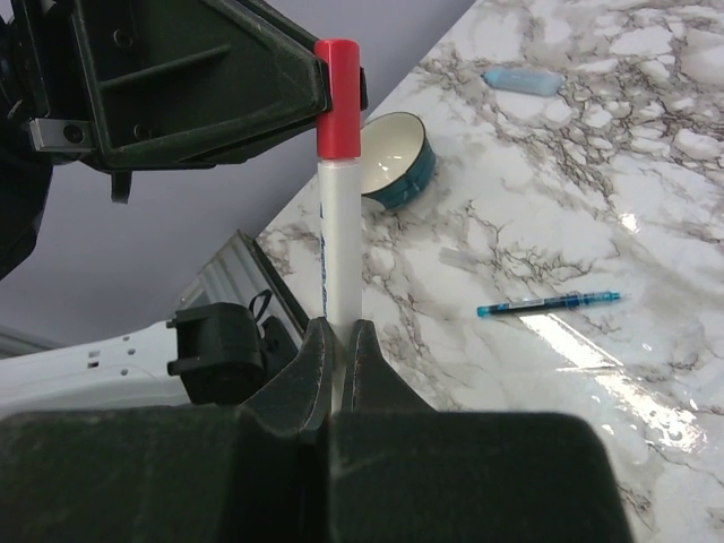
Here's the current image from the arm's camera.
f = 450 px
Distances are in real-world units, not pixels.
Between the spot at pixel column 213, row 291 and the spot at pixel column 422, row 166, the distance is 36.7 centimetres.
Subtracting the depth of the spot at pixel column 204, row 24 from that of the spot at pixel column 422, row 166 gives 33.8 centimetres.
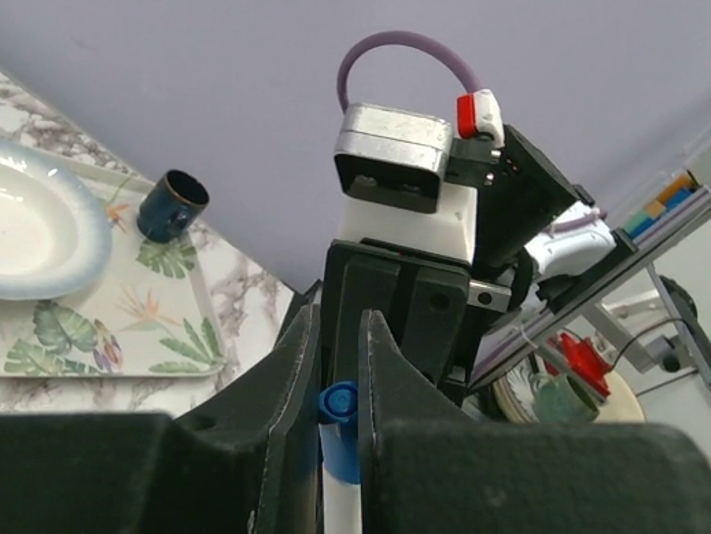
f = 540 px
Between the spot at pixel column 29, row 78 and the spot at pixel column 51, row 37, the distance is 7.4 centimetres.
Subtracting the depth of the spot at pixel column 472, row 334 from that of the spot at pixel column 586, row 61 gives 47.0 centimetres.
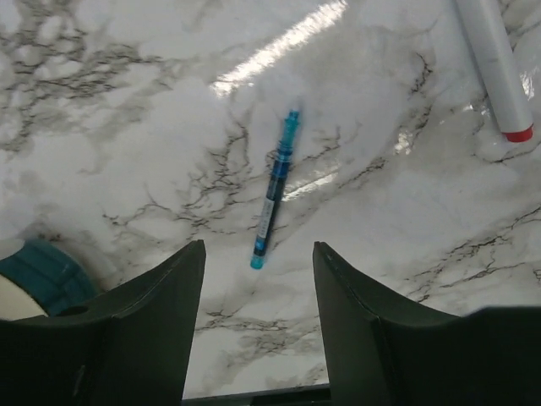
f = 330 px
Between the spot at pixel column 368, row 374 and the spot at pixel column 290, row 293, the distance is 18.9 centimetres.
Subtracting the depth of the spot at pixel column 494, row 36 from that of the spot at pixel column 438, row 226 gives 5.1 centimetres.
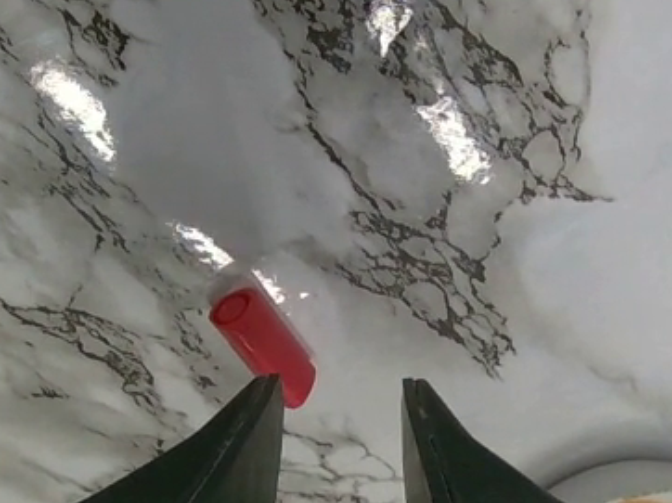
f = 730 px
Between the spot at pixel column 184, row 323 and the spot at pixel column 312, row 305, the distance is 3.0 centimetres.
Subtracting the depth of the spot at pixel column 205, row 470 from that of the spot at pixel column 312, row 305 gives 7.5 centimetres.
